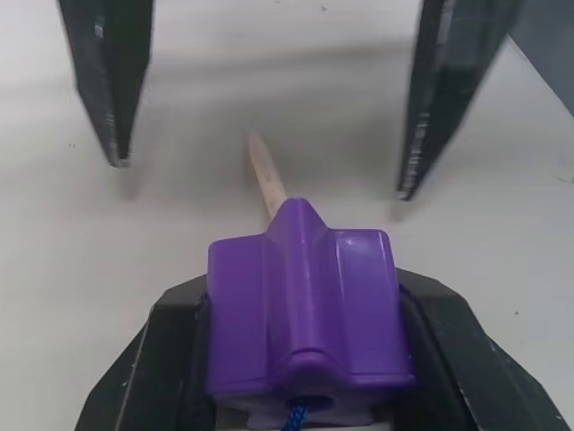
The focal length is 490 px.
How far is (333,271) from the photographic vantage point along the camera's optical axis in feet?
0.26

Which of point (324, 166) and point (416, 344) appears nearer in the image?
point (416, 344)

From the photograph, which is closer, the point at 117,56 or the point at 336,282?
the point at 336,282

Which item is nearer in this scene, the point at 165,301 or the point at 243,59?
the point at 165,301

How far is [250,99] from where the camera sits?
0.14 m

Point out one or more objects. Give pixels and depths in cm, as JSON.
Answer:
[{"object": "small chunky purple plastic block", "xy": [304, 313], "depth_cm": 6.7}]

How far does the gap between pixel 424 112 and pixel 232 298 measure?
2.05 inches

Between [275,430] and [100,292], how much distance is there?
0.166ft

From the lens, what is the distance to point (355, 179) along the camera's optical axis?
12.4cm

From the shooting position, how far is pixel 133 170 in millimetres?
129

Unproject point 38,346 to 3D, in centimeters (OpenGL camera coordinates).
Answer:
(-5.4, -2.9, -10.1)

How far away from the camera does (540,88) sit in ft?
0.48

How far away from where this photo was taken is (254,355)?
7.2cm

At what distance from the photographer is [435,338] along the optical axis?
0.07 m

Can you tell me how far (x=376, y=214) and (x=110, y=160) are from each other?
0.06 m

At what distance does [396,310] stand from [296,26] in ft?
0.39

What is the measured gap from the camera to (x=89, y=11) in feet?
0.32

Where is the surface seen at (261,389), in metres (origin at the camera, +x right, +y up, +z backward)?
(-0.004, -0.025, -0.069)
